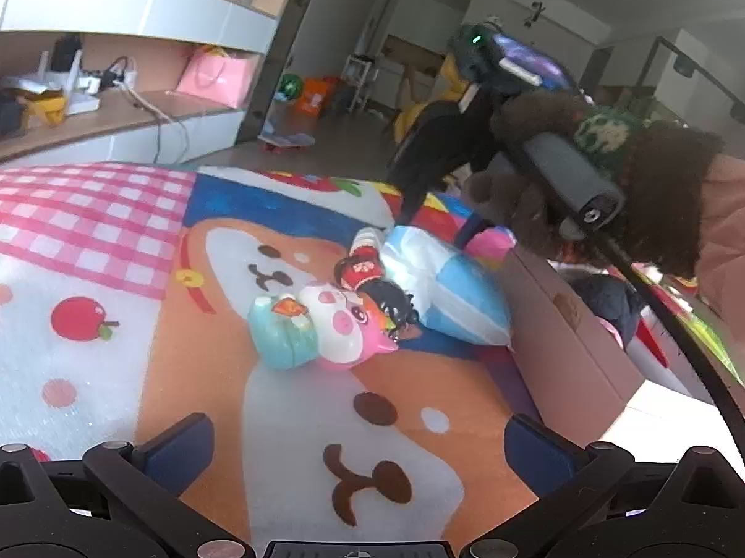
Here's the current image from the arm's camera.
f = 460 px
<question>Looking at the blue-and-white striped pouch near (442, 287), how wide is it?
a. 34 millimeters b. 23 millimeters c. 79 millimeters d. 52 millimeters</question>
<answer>d. 52 millimeters</answer>
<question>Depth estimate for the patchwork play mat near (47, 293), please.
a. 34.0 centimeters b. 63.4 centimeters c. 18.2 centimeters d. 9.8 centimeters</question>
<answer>c. 18.2 centimeters</answer>
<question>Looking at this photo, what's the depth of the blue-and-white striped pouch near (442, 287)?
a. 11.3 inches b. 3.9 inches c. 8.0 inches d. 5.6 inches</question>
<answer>a. 11.3 inches</answer>
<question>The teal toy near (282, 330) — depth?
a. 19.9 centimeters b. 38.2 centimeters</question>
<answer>a. 19.9 centimeters</answer>
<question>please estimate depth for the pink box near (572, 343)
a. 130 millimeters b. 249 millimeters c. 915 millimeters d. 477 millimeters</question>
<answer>b. 249 millimeters</answer>
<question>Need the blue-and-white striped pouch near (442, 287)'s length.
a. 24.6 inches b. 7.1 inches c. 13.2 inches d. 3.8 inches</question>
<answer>d. 3.8 inches</answer>
